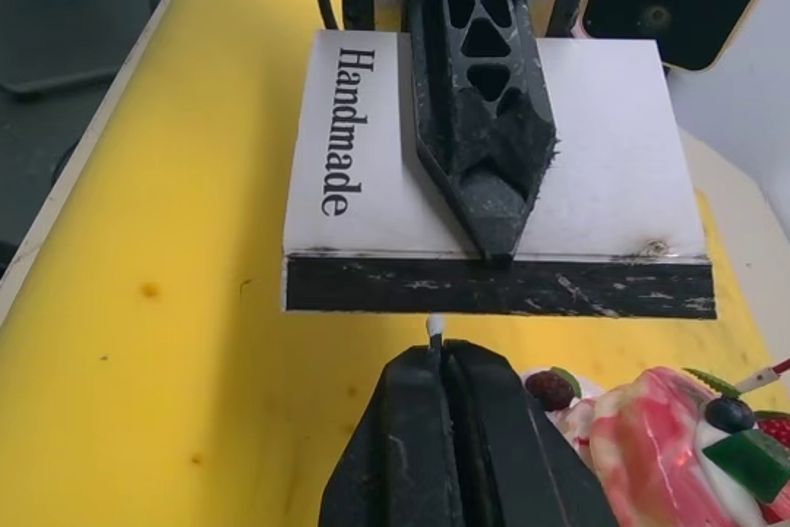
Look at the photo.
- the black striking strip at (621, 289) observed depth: 0.108 m
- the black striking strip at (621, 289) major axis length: 0.082 m
